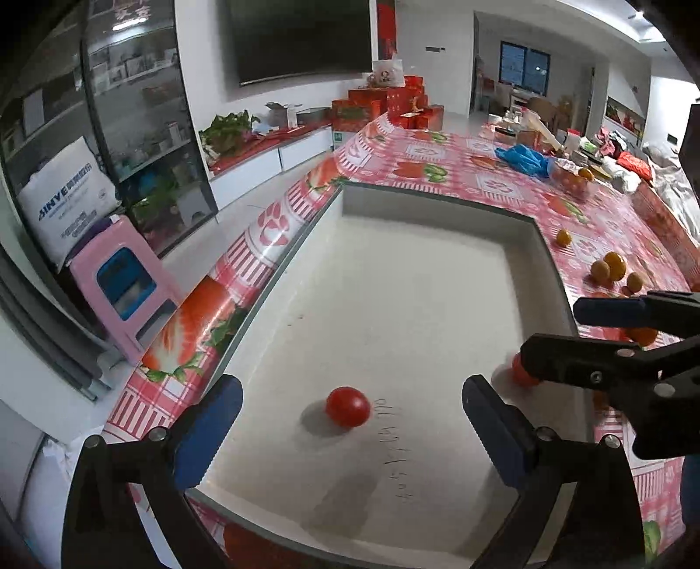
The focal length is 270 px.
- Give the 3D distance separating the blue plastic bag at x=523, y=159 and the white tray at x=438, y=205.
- Around 35.0 cm, point to point.
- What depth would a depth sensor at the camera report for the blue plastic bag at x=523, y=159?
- Roughly 41.0 cm.
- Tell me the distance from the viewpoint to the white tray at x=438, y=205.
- It's about 25.6 cm away.
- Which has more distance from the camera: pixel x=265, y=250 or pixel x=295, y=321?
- Pixel x=265, y=250 is further.
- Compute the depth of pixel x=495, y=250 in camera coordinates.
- I'd say 24.1 cm.
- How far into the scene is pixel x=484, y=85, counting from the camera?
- Looks like 364.9 cm.
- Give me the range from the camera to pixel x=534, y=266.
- Around 21.3 cm.
